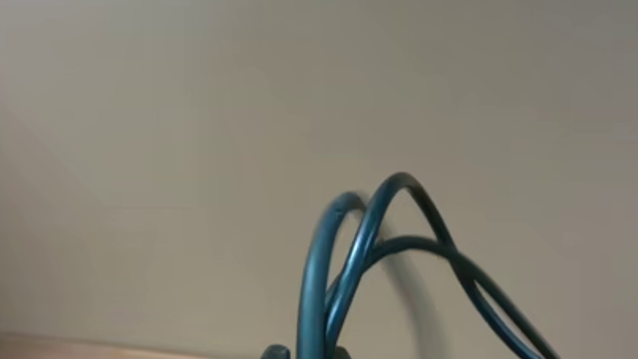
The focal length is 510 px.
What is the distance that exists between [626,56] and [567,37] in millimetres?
72

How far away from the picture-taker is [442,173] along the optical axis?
667 mm

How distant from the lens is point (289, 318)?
780 mm

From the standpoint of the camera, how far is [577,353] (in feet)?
2.506

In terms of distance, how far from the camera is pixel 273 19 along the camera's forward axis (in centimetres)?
60.4

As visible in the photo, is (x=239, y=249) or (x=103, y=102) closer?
(x=103, y=102)

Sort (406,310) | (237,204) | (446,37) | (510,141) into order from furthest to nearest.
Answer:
(406,310) > (237,204) > (510,141) > (446,37)

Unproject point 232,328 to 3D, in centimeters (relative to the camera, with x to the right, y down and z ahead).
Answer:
(-13.6, 23.4, 79.8)

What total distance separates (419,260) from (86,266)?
1.643 ft

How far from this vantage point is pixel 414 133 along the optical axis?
648 millimetres

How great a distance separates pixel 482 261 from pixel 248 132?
36.7 centimetres

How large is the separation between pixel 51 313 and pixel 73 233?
0.560 feet

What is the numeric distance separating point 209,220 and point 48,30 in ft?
1.035

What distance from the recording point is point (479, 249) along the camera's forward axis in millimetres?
706

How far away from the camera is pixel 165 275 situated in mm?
767

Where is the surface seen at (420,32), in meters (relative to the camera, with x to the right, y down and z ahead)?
(0.118, -0.170, 0.599)

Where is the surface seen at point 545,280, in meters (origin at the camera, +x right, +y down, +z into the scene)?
(0.318, 0.142, 0.718)

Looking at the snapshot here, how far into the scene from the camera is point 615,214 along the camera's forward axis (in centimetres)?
66.8

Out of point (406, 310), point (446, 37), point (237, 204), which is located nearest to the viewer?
point (446, 37)

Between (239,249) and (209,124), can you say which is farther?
(239,249)

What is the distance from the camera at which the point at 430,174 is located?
2.195ft

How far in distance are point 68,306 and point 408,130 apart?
0.601 meters

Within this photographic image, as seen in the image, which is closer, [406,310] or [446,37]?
[446,37]
